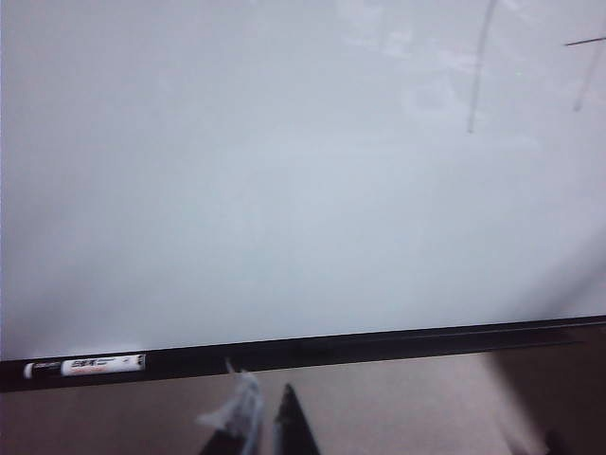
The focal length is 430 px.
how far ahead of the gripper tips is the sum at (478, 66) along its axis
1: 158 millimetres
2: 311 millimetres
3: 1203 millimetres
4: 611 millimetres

2

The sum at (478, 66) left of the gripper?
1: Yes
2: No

2

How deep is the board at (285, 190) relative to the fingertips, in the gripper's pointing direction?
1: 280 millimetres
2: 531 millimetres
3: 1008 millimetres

1

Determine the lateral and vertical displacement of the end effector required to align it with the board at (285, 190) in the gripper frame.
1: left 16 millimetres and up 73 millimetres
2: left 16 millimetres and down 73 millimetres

2

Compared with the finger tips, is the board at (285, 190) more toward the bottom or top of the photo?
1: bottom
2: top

2

